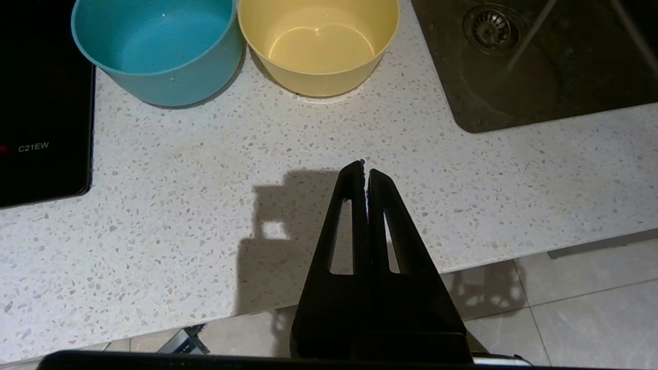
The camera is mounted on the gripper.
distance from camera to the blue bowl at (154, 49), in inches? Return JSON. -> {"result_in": 11.6}
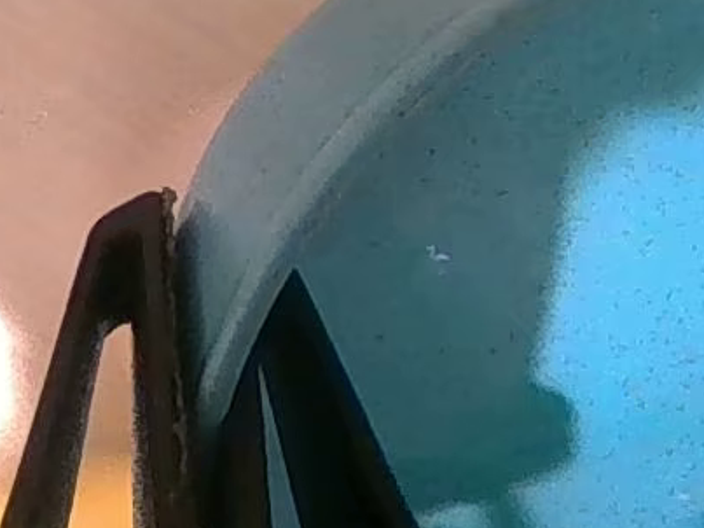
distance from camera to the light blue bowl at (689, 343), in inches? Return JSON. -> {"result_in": 7.5}
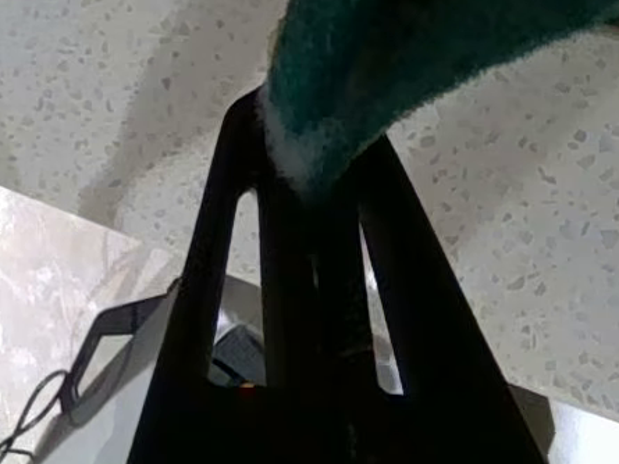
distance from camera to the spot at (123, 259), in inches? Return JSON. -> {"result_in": 51.3}
